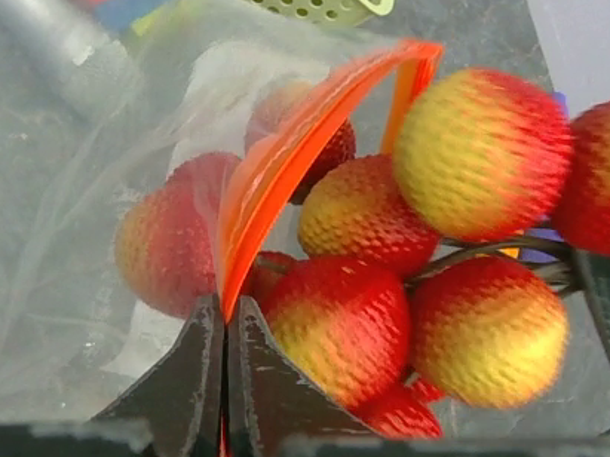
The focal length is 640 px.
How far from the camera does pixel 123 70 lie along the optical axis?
1.111 ft

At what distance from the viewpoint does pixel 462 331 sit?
146 mm

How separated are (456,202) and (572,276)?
6.3 centimetres

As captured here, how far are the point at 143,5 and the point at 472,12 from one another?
46.6cm

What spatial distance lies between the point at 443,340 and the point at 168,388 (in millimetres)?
76

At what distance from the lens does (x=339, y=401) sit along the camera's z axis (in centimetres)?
14.1

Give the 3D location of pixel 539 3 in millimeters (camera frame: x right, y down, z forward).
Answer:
(289, -280, 834)

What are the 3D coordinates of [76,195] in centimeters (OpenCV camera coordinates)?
(-11.8, -1.7, 31.9)

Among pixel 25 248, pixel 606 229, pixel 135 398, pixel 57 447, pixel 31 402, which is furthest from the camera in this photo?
pixel 25 248

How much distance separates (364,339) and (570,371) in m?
0.569

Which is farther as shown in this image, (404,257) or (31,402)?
(31,402)

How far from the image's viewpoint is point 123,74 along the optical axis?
1.112 ft

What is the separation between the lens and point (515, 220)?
13.7 cm

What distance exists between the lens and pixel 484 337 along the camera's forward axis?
0.145 meters

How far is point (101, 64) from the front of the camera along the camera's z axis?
0.335 m

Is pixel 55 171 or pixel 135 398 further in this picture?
pixel 55 171

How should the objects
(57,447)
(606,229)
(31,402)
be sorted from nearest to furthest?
(57,447) → (606,229) → (31,402)

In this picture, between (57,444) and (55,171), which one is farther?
(55,171)

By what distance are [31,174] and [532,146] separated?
0.263 m

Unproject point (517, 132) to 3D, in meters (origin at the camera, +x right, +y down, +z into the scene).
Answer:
(0.041, -0.019, 0.132)

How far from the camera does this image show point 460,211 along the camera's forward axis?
13.6 cm

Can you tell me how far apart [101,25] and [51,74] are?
0.038 m

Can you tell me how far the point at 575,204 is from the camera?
0.150 m
